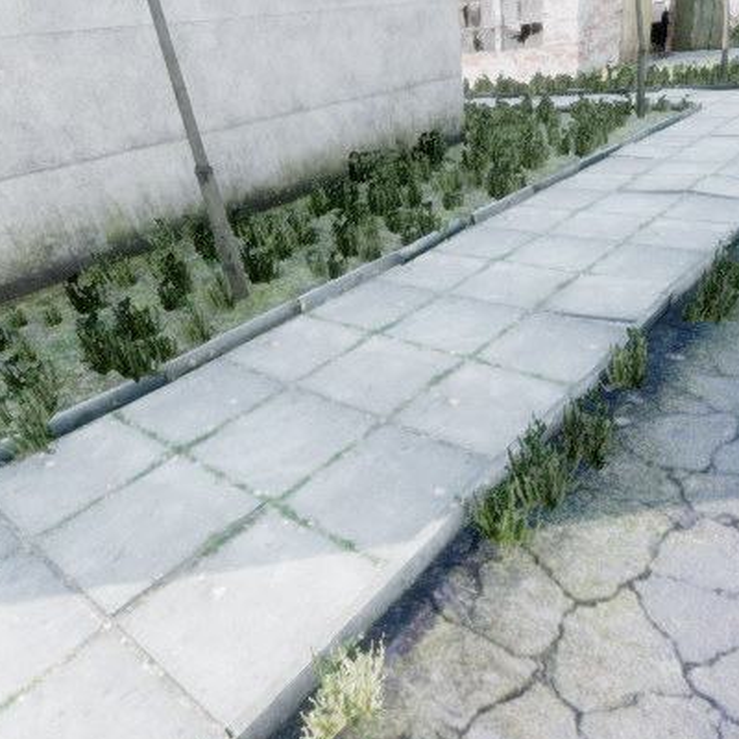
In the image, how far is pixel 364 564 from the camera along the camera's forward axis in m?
2.97

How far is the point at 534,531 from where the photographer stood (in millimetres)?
2785

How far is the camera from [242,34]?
358 inches

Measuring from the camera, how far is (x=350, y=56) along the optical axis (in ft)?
34.6

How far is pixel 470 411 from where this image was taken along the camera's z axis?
4.02 metres

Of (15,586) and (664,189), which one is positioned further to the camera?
(664,189)

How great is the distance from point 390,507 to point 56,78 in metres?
7.02

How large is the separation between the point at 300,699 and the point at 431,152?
399 inches

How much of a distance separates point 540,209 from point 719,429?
5227mm

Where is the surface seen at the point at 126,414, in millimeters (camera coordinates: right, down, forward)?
(-1836, 367, 4748)

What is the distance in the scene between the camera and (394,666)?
2.43m

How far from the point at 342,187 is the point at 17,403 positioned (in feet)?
21.9

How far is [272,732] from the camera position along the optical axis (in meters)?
2.27

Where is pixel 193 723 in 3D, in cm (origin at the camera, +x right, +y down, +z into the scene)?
(-71, 144, 239)

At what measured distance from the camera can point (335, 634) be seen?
2.46m

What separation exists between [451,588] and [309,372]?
2.54m

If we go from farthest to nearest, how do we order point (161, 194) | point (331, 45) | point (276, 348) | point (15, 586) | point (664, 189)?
point (331, 45), point (161, 194), point (664, 189), point (276, 348), point (15, 586)

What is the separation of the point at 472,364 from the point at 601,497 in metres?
1.73

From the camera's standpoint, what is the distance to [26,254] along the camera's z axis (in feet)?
25.4

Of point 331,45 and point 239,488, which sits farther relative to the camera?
point 331,45

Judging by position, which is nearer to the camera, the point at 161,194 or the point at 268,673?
the point at 268,673

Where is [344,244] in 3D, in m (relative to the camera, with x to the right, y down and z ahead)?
(-0.26, -1.46, 7.25)

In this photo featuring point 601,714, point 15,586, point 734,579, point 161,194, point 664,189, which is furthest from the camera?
point 161,194
